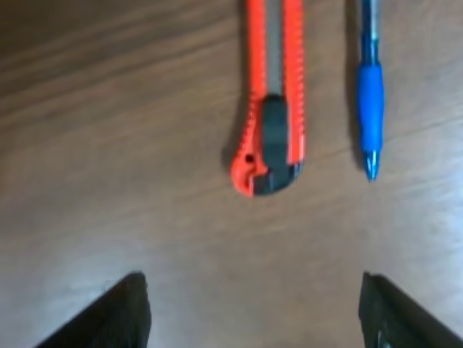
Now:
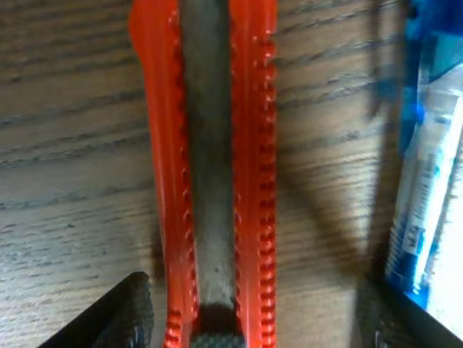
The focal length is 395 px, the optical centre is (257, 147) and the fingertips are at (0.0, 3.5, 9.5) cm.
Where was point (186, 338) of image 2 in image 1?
[259, 108]
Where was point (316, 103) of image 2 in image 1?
out of view
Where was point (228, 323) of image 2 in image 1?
[280, 97]
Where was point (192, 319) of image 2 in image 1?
[261, 97]
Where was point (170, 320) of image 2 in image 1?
[250, 97]
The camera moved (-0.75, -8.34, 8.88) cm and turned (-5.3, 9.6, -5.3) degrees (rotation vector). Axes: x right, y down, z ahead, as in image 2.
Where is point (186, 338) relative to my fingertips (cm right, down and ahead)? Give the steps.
Same point in image 1: (259, 108)
Lens distortion: small
Without the rotation = (259, 108) rotated by (5.3, -9.6, 5.3) degrees = (197, 67)
Disparity in y = 67 - 338 = -271 px
Pixels from centre = 67 - 147 = -80 px
Depth = (focal length * move down - pixels from centre * move ahead) / disparity = (395 * (-8.34) - (-80) * 8.88) / (-271) = (-3294.3 - (-710.4)) / (-271) = -2583.9 / (-271) = 9.5 cm
Right of the camera = (x - centre x) * depth / focal length = (186 - 257) * 9.5 / 395 = -1.7 cm
Down from the camera = (y - centre y) * depth / focal length = (338 - 147) * 9.5 / 395 = 4.6 cm
Offset = (right, down, depth) - fingertips = (-1.7, 4.6, 9.5) - (0.0, 3.5, 9.5) = (-1.7, 1.1, 0.0) cm
If I closed now, would that point be between the fingertips? maybe
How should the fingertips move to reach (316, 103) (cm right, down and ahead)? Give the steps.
Same point in image 1: out of view, so can't triangulate
Estimated depth: about 8.4 cm
Right of the camera = (x - centre x) * depth / focal length = (316 - 257) * 8.4 / 395 = 1.3 cm
Down from the camera = (y - centre y) * depth / focal length = (103 - 147) * 8.4 / 395 = -0.9 cm
Offset = (right, down, depth) - fingertips = (1.3, -0.9, 8.4) - (0.0, 3.5, 9.5) = (1.3, -4.4, -1.1) cm
If I closed now, would that point be between the fingertips? no
